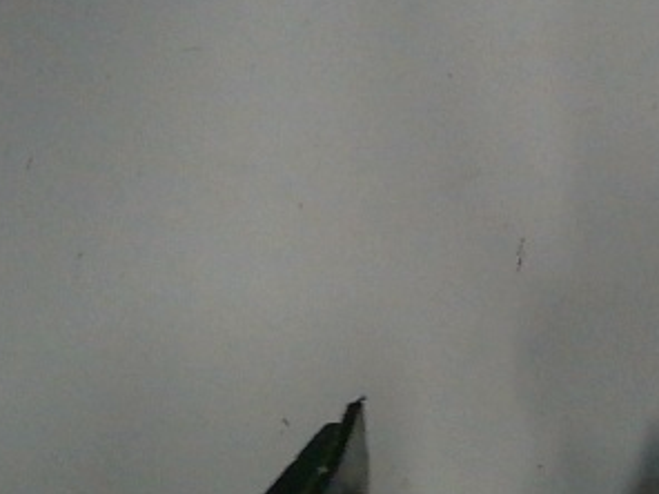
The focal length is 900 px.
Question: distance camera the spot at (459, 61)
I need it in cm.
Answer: 12.8cm

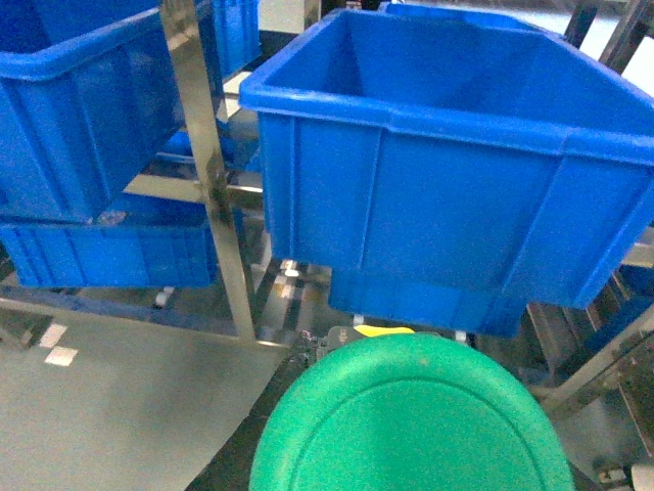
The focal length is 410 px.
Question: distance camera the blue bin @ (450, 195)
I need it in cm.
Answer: 33.5cm

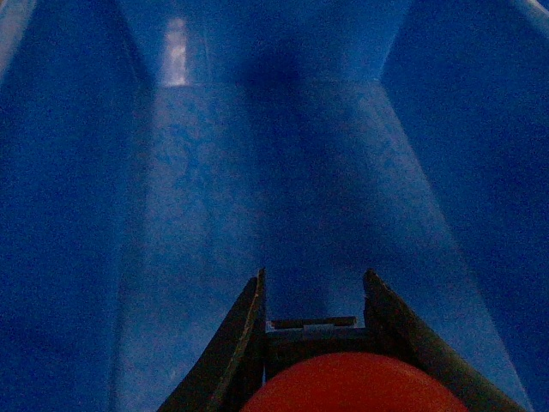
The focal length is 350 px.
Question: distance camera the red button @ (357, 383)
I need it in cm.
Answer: 5.8cm

